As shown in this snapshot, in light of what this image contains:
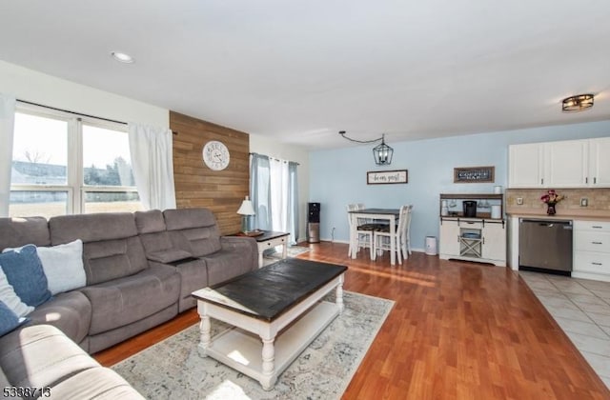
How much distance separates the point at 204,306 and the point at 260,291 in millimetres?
419

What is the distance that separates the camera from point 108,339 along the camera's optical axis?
199 centimetres

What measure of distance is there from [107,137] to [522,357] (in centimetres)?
440

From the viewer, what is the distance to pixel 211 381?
1.67 metres

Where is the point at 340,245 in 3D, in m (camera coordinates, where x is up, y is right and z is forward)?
(-1.05, 0.83, 5.95)

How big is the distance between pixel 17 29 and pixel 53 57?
0.39 meters

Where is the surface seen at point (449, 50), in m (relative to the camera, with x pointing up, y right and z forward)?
(1.15, 1.11, 1.99)

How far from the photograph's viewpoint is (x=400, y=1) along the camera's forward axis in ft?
4.86

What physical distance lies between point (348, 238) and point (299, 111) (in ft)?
11.8

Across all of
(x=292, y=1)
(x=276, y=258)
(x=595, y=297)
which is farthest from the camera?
(x=276, y=258)

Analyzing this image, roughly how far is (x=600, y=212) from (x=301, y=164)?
17.3 feet

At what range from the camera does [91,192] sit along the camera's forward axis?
2.79 metres

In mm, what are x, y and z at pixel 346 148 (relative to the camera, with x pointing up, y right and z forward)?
(1234, 985, 6121)

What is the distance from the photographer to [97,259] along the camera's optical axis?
7.64 ft

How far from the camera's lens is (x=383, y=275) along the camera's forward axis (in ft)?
12.3

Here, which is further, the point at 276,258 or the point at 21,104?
the point at 276,258

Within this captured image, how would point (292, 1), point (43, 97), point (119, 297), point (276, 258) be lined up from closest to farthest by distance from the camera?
1. point (292, 1)
2. point (119, 297)
3. point (43, 97)
4. point (276, 258)

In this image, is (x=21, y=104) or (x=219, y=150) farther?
(x=219, y=150)

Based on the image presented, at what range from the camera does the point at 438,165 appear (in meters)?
5.13

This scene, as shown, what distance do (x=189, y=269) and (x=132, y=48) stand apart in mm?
1969

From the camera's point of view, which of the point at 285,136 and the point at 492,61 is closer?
the point at 492,61

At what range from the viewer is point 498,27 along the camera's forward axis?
170 cm

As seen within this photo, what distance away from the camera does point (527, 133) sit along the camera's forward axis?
4418mm
